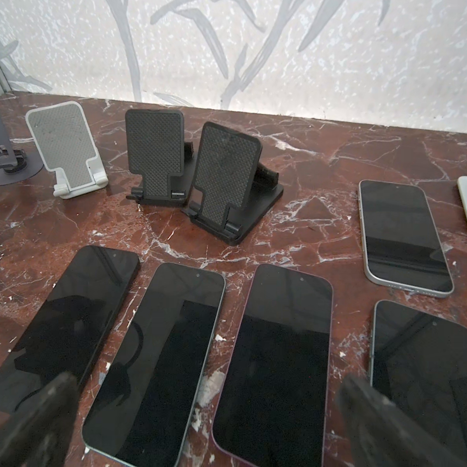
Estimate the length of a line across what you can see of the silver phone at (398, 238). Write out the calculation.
Physical size ≈ 7.9 cm
Endpoints: (362, 242), (438, 235)
Size in the image = √((438 − 362)² + (242 − 235)²) = 76 px
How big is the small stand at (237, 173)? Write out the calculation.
Physical size ≈ 10.3 cm
Endpoints: (216, 236), (251, 136)
Size in the image = √((251 − 216)² + (236 − 136)²) = 106 px
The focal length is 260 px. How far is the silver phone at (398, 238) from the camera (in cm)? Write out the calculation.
Distance = focal length × physical size ÷ size in the image = 260 × 7.9 ÷ 76 = 27.0 cm
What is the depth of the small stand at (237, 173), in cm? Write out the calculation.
Distance = focal length × physical size ÷ size in the image = 260 × 10.3 ÷ 106 = 25.3 cm
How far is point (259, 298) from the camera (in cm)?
23.8
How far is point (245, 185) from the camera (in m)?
0.256
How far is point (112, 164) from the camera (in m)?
0.408
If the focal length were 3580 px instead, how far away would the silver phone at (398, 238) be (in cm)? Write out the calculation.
Distance = focal length × physical size ÷ size in the image = 3580 × 7.9 ÷ 76 = 372.1 cm
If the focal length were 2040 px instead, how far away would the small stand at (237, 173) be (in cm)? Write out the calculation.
Distance = focal length × physical size ÷ size in the image = 2040 × 10.3 ÷ 106 = 198.2 cm
